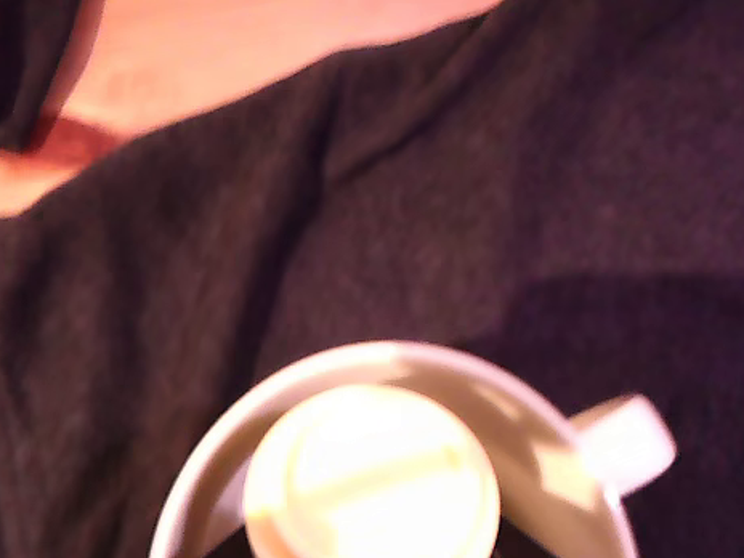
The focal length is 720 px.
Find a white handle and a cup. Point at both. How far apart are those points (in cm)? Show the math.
White handle: at (627, 438), depth ~ 14.2 cm
Cup: at (191, 510), depth ~ 12.1 cm
Gap in the image plane ~ 8.1 cm
Depth gap = 14.2 - 12.1 = 2.1 cm
Total distance = sqrt(gap in the image plane**2 + depth gap**2) = sqrt(8.1**2 + 2.1**2) = 8.4 cm
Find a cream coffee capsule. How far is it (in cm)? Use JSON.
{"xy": [371, 494], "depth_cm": 9.5}
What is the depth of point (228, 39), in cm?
23.3
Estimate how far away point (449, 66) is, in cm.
22.1
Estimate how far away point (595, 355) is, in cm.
21.5
